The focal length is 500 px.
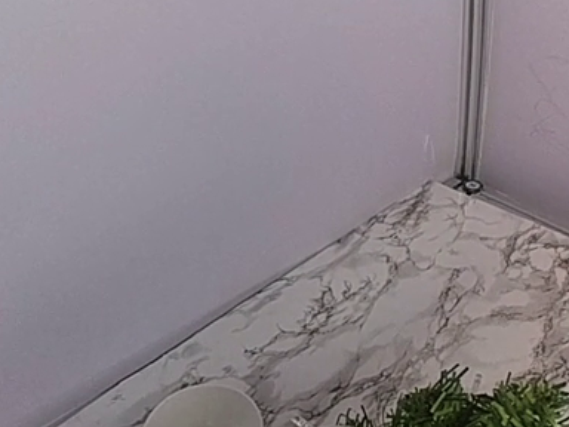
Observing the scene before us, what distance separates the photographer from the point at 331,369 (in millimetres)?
546

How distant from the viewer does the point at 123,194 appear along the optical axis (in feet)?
1.670

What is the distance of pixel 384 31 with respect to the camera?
0.651m

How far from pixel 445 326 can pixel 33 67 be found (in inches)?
20.76

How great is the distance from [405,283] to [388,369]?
146 millimetres

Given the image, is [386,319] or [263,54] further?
[386,319]

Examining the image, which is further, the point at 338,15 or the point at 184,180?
the point at 338,15

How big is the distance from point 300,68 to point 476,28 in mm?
351

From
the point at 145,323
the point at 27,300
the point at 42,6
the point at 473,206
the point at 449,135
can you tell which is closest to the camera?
the point at 42,6

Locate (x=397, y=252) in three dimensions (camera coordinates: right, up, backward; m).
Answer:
(0.162, -0.056, -0.703)

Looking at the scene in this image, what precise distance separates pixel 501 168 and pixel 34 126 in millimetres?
746

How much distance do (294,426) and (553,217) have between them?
0.585 m

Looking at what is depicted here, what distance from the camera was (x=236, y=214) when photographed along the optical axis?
2.014 feet

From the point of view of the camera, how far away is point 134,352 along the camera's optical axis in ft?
1.918

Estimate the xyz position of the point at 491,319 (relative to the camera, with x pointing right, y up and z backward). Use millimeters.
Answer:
(252, -130, -567)

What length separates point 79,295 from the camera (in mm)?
514

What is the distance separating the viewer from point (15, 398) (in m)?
0.495

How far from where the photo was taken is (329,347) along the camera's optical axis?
0.575 m

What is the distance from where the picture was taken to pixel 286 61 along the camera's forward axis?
57.3cm

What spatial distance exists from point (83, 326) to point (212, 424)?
0.186 metres

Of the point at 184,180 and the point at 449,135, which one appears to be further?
the point at 449,135

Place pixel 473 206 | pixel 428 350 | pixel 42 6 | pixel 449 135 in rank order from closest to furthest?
pixel 42 6 → pixel 428 350 → pixel 473 206 → pixel 449 135

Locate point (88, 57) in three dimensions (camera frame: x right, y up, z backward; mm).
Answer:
(-187, 146, -433)
